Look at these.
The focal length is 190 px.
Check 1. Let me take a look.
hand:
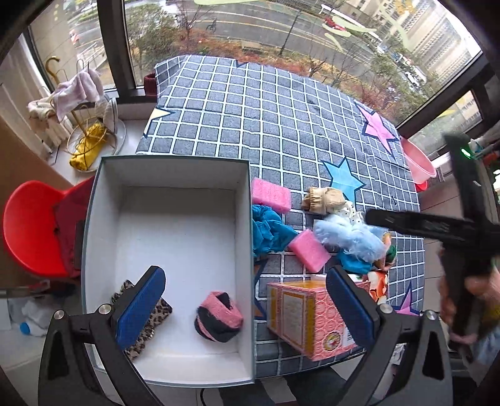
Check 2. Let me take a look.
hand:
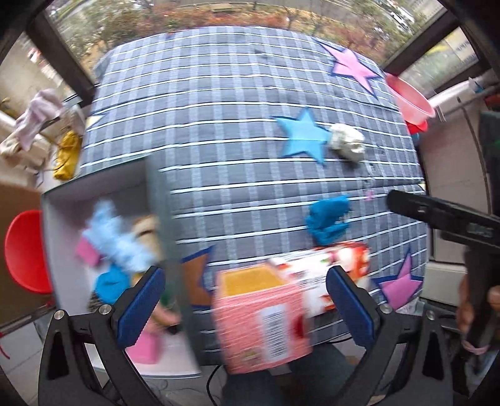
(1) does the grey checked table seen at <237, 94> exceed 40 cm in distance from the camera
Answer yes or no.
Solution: no
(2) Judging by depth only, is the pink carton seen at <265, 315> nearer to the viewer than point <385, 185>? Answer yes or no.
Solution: yes
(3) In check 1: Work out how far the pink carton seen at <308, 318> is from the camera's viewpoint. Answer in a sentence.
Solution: The camera sees the pink carton seen at <308, 318> at a depth of 16.3 cm.
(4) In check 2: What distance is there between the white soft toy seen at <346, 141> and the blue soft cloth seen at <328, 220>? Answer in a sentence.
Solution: The segment joining the white soft toy seen at <346, 141> and the blue soft cloth seen at <328, 220> has a length of 15.1 cm.
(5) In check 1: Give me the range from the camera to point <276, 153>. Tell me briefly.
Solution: The distance from the camera to point <276, 153> is 36.6 cm.
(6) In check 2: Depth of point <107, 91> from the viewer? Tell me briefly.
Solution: The camera sees point <107, 91> at a depth of 26.5 cm.
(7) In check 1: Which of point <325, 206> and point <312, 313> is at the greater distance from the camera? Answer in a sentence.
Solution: Looking at point <325, 206> and point <312, 313>, the one further back is point <325, 206>.
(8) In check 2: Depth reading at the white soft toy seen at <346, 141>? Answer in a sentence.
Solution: The camera sees the white soft toy seen at <346, 141> at a depth of 29.1 cm.
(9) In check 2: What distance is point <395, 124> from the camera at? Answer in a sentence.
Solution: From where the picture was taken, point <395, 124> is about 32.9 cm away.
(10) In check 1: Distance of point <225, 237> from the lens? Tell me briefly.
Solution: Along the camera's viewing axis, point <225, 237> is 29.8 cm out.
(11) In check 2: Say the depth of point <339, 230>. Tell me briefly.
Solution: The range from the camera to point <339, 230> is 27.5 cm.
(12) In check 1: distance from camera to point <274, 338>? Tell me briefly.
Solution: The distance between the lens and point <274, 338> is 26.8 cm.
